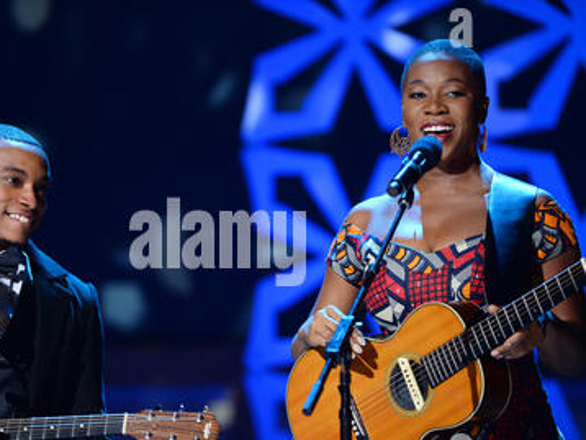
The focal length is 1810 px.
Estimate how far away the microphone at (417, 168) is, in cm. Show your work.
Edge pixels: (387, 192), (439, 140)
Physical size across the line of sight ≈ 21.3 cm
Size in pixels = √((439 - 387)² + (192 - 140)²) = 74 px
Distance = focal length × physical size / size in pixels = 1810 × 21.3 / 74 = 521.0 cm
